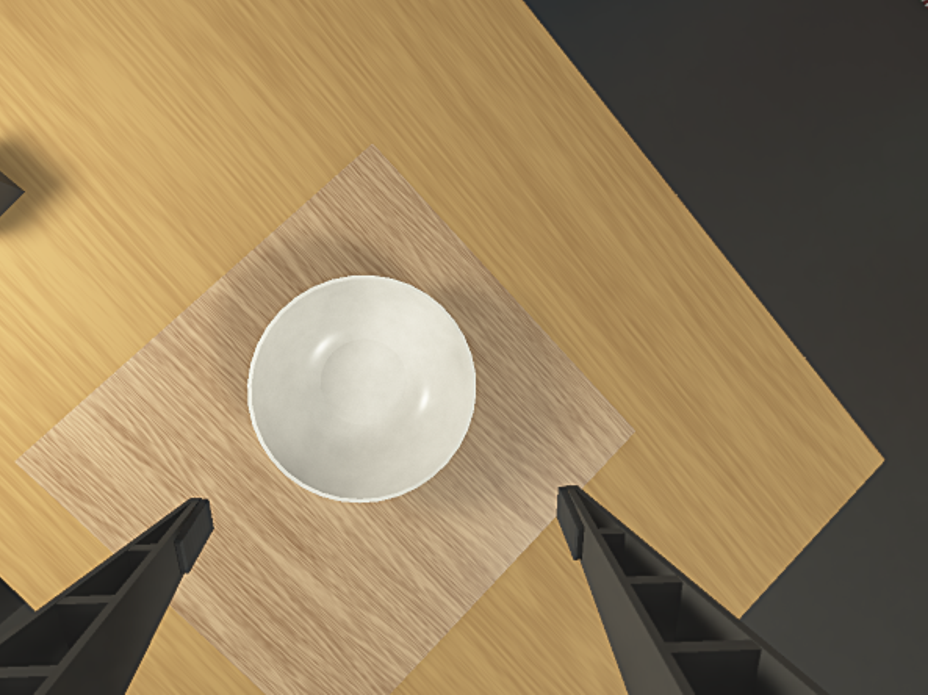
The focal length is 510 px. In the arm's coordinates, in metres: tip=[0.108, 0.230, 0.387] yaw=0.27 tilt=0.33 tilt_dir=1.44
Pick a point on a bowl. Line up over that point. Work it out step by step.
Bowl: pixel (362, 388)
Where the gripper would land: (360, 373)
Gap right in the picture ≈ 0.001 m
Gap up in the picture ≈ -0.015 m
Picture right, in the arm's axes = (cos(yaw), sin(yaw)) = (cos(0.27), sin(0.27)) = (0.964, 0.267)
Picture up, in the arm's axes = (-sin(yaw), cos(yaw)) = (-0.267, 0.964)
Move = gap right * picture right + gap up * picture up = 0.001 * (0.964, 0.267) + (-0.015) * (-0.267, 0.964) = (0.005, -0.014) m
New position = tip + move = (0.108, 0.230) + (0.005, -0.014) = (0.113, 0.216) m
Length of the move = sqrt(0.005^2 + (-0.014)^2) = 0.015 m
Lined up before moving (within 0.02 m)? 0.015 < 0.02, so yes
